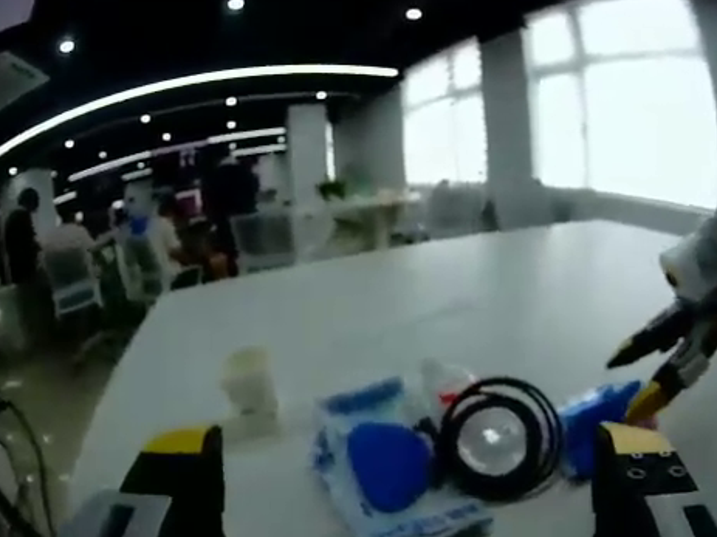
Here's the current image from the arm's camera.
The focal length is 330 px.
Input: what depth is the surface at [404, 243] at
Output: 294.9 centimeters
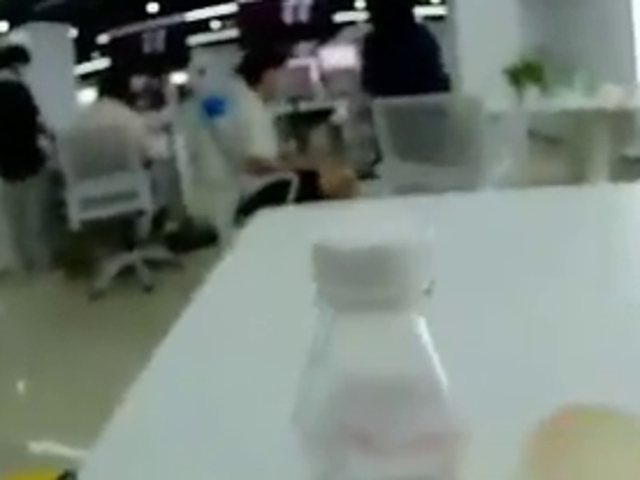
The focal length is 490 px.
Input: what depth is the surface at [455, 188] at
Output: 193.4 centimeters
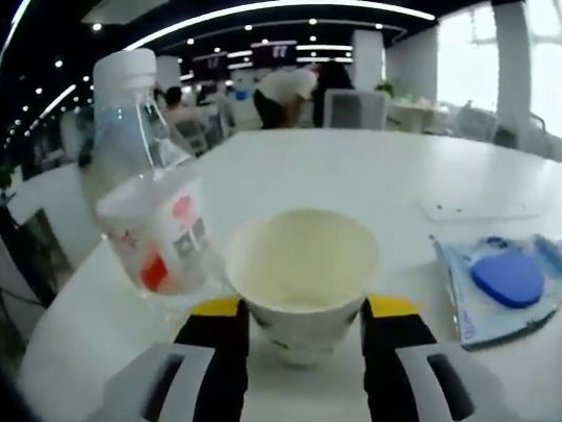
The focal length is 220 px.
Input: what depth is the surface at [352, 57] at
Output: 421.7 centimeters
